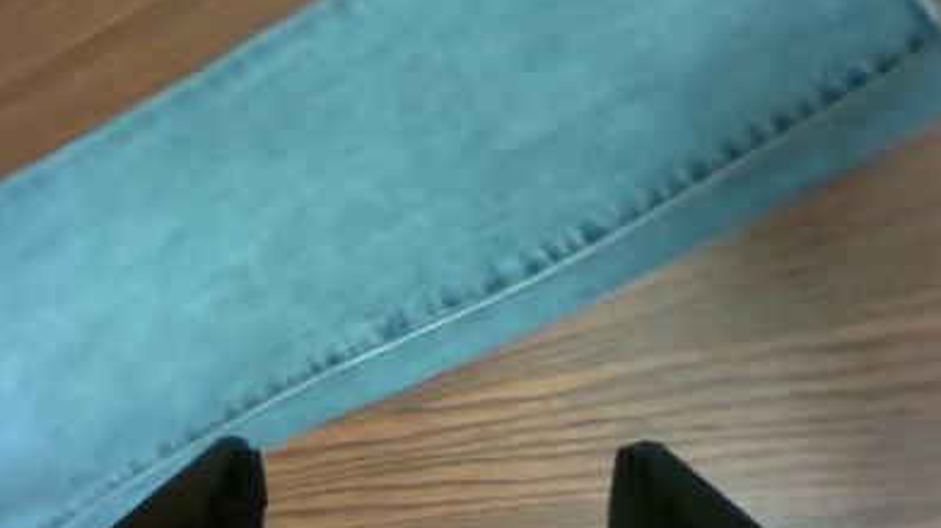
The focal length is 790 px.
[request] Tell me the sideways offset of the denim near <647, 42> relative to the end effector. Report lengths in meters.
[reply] right by 0.077 meters
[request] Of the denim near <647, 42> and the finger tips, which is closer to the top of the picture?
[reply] the denim near <647, 42>
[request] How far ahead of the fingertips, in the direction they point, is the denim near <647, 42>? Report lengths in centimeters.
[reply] 21.2 centimeters
